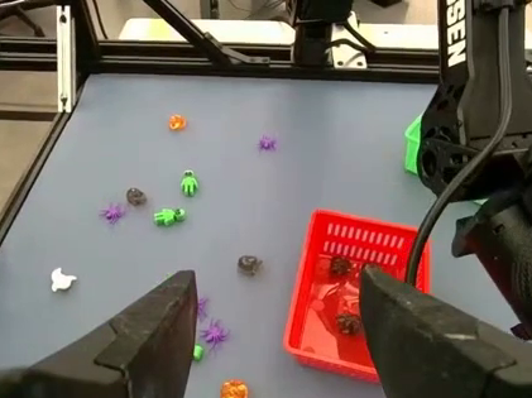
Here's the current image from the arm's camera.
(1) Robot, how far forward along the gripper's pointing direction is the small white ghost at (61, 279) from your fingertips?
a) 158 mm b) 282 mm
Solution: b
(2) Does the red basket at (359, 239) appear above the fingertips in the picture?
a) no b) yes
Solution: b
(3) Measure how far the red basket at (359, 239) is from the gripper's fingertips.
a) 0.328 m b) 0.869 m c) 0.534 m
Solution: a
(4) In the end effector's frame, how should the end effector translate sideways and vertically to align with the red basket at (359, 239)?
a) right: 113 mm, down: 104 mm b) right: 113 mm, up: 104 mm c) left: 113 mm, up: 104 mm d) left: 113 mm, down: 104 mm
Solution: a
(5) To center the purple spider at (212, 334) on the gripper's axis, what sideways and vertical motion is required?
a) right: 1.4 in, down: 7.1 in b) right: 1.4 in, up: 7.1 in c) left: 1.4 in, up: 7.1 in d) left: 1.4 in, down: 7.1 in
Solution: d
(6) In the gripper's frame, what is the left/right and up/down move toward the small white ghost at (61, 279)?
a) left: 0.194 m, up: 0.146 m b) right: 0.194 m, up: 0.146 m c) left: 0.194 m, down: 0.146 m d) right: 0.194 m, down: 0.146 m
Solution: c
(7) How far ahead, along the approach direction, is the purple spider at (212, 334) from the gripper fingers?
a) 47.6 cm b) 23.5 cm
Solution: b
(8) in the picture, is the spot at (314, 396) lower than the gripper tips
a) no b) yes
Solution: b
